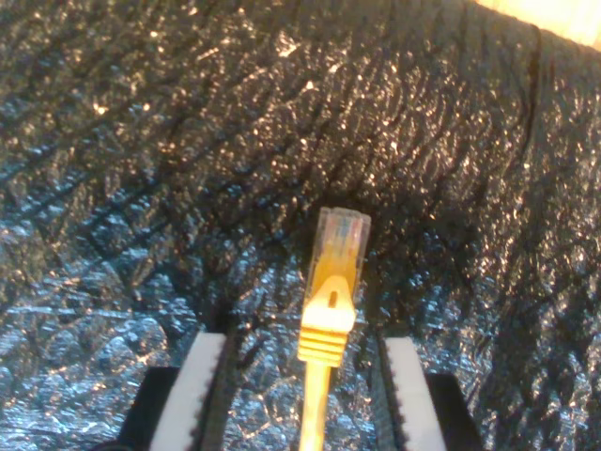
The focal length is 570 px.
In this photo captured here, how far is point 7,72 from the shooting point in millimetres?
125

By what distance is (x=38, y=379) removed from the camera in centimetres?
14.2

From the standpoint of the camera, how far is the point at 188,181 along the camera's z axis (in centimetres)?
13.5

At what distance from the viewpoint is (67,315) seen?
139mm

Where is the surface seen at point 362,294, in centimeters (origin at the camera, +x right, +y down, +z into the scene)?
(1.4, 1.8, 14.8)

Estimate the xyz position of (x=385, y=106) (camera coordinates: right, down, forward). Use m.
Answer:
(0.019, -0.028, 0.138)

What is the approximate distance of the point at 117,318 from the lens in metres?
0.141

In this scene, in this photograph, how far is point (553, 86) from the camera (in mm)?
145

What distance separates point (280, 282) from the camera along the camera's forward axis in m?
0.144

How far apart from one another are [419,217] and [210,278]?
0.055 meters

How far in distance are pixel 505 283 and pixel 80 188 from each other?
11.0 centimetres

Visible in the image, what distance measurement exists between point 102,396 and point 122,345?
0.049 ft

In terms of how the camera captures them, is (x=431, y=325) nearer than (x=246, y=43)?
No

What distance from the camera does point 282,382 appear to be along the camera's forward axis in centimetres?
15.2

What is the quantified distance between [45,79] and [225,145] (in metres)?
0.041

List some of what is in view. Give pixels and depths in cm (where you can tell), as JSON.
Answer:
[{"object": "yellow cable", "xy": [318, 404]}, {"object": "black textured mat", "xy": [113, 187], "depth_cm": 13.3}]
